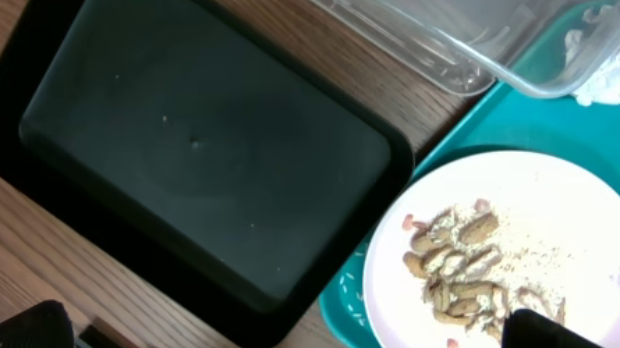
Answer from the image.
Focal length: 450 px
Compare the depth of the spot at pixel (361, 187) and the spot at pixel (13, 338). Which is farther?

The spot at pixel (361, 187).

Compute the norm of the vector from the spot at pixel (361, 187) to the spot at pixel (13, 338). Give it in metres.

0.270 metres.

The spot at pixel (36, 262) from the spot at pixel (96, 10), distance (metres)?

0.209 metres.

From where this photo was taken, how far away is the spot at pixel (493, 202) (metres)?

0.318 metres.

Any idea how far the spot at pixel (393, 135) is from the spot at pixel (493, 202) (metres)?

0.082 metres.

